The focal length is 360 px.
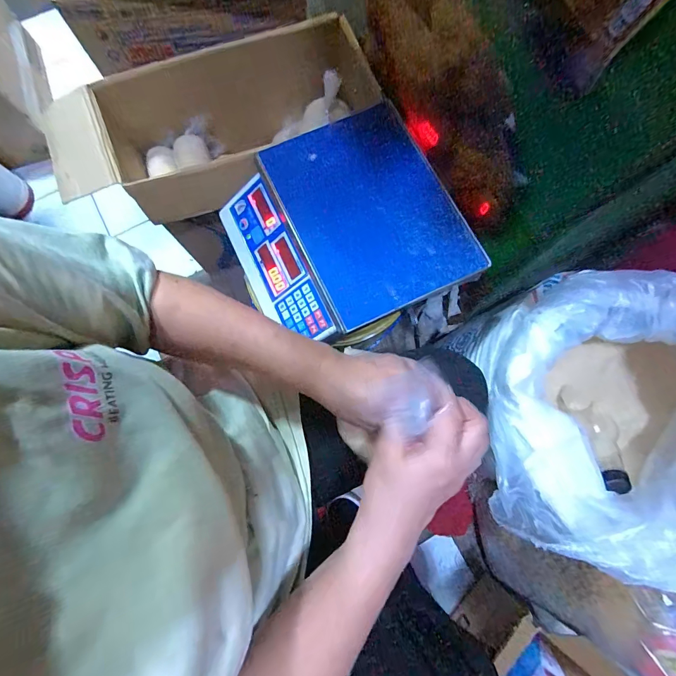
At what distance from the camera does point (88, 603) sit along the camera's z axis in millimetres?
172

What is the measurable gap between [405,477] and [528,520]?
0.280 metres

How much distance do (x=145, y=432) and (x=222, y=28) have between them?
694 millimetres

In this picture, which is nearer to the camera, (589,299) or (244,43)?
(589,299)

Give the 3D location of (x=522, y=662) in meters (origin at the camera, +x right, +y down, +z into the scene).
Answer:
(0.292, 0.514, 0.582)

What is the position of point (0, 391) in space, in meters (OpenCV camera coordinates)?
(-0.151, 0.024, 0.161)

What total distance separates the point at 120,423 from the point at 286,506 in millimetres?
206

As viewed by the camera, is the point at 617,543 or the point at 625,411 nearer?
the point at 617,543

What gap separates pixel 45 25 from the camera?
104.3 centimetres

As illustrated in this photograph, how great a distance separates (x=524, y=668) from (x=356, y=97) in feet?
3.323

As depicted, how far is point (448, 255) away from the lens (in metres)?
0.501

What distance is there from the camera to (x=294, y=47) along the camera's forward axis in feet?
2.010

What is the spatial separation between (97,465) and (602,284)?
1.888 feet

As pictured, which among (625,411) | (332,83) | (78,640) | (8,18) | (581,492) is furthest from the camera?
(8,18)

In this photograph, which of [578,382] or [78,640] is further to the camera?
[578,382]

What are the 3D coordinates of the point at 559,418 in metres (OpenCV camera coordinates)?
(0.278, 0.101, 0.461)

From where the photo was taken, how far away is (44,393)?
175mm

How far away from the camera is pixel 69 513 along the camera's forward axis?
7.05 inches

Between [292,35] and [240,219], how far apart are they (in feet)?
1.071

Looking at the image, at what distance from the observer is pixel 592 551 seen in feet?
1.257

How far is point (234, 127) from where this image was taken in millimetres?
696

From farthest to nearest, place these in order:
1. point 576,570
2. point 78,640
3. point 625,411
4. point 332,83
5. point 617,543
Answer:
point 332,83 → point 625,411 → point 576,570 → point 617,543 → point 78,640

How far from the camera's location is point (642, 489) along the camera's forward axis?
1.499ft
